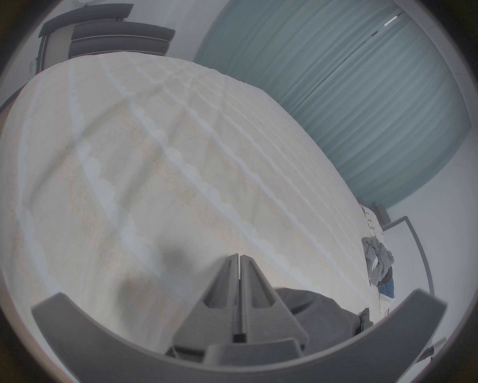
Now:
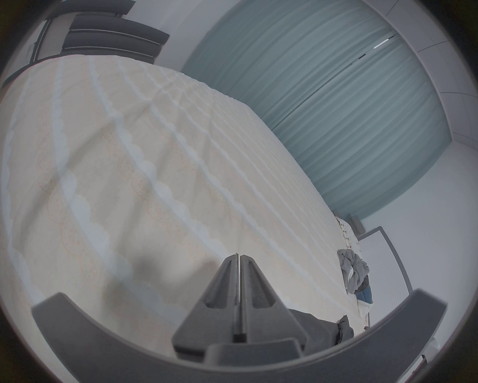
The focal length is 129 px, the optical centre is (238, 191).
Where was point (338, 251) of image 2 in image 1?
[363, 239]
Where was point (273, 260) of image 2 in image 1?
[293, 235]
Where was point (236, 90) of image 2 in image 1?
[249, 77]
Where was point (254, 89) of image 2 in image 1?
[268, 74]
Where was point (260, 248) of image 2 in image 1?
[278, 220]
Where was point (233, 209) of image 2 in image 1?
[248, 178]
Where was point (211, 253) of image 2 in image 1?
[222, 218]
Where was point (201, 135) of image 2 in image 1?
[214, 110]
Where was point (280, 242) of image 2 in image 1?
[300, 217]
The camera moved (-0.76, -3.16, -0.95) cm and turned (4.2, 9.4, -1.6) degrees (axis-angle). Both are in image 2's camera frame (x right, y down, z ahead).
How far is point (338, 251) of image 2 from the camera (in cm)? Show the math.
In image 1: (363, 239)
Lens distortion: too large to triangulate
Depth by eye ≈ 52.0 cm
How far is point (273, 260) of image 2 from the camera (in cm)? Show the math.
In image 1: (293, 235)
Lens distortion: too large to triangulate
Depth by eye ≈ 18.4 cm
